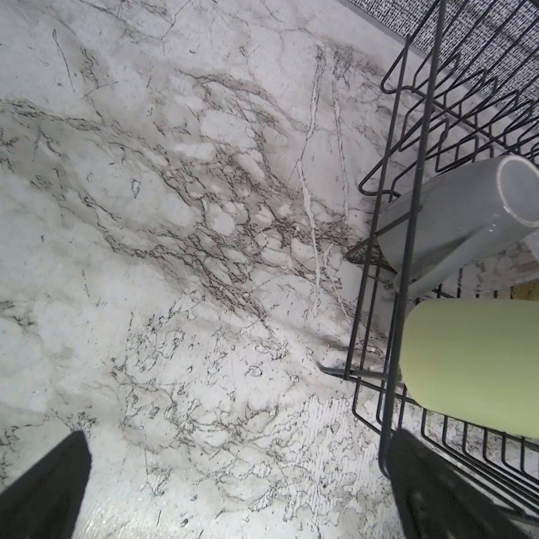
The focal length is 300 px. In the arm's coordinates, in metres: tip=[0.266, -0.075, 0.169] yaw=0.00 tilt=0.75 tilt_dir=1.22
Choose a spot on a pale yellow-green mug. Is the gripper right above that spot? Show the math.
Pale yellow-green mug: pixel (532, 369)
Where the gripper would land: (172, 386)
Offset right in the image: about 0.175 m
Offset up in the image: about 0.017 m
Image right, in the arm's axes = (cos(yaw), sin(yaw)) = (cos(0.00), sin(0.00)) = (1.000, 0.000)
Image up, in the arm's axes = (-sin(yaw), cos(yaw)) = (0.000, 1.000)
Move = offset right * image right + offset up * image up = 0.175 * (1.000, 0.000) + 0.017 * (0.000, 1.000) = (0.175, 0.017) m
Goal = tip + move = (0.266, -0.075) + (0.175, 0.017) = (0.441, -0.058) m
Distance to move = sqrt(0.175^2 + 0.017^2) = 0.176 m
Lined up (within 0.02 m)? 0.176 >= 0.02, so no
